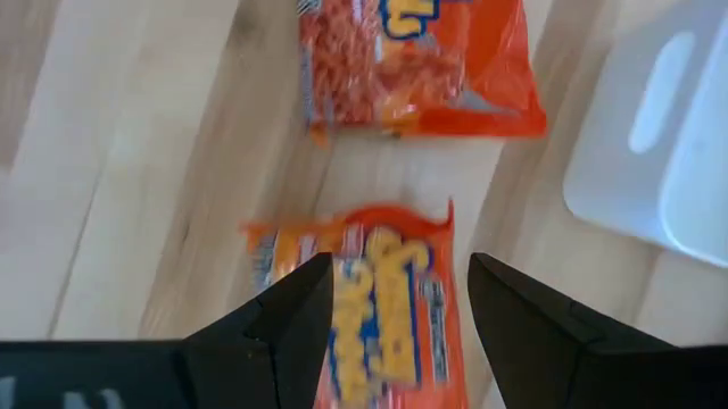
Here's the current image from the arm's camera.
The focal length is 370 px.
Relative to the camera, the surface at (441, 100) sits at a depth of 17.0 cm.
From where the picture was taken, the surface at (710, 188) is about 24.2 cm away.
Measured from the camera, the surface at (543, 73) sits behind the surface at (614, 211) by 3.9 cm.
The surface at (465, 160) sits 22.6 cm from the camera.
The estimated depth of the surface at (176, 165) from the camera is 20.7 cm.
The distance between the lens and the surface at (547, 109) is 22.9 cm.
